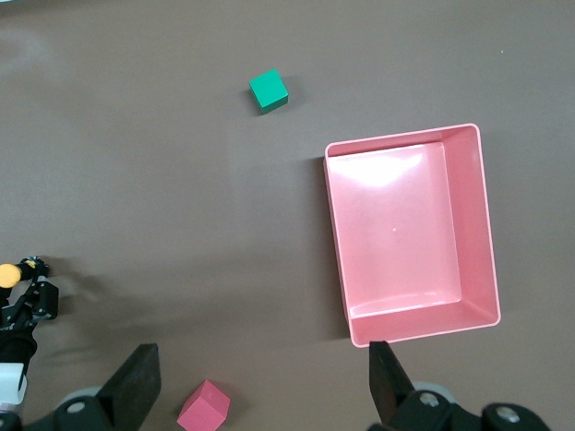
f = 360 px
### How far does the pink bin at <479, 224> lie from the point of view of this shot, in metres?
0.584m.

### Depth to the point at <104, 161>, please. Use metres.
0.632m.

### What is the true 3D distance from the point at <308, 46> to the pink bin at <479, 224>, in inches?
16.6in.

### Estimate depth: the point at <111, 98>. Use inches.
24.7in.

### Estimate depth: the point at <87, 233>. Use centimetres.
63.8cm.

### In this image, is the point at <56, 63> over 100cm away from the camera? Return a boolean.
False

